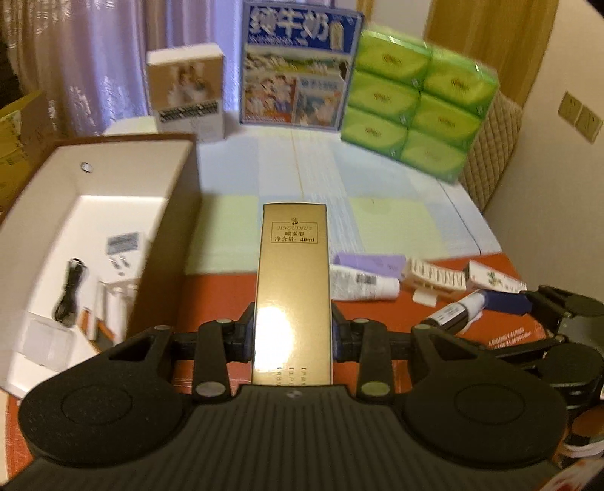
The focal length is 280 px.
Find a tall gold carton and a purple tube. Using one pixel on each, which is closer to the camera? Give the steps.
Tall gold carton: pixel (293, 278), depth ≈ 13.0 cm
Purple tube: pixel (369, 261), depth ≈ 35.1 cm
Depths: 13.0 < 35.1
Answer: tall gold carton
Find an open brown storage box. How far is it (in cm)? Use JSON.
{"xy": [94, 227], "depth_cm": 35.2}
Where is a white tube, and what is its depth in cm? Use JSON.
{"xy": [362, 282], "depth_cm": 32.7}
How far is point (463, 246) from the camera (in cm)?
41.7
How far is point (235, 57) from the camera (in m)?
1.166
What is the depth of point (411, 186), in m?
0.504
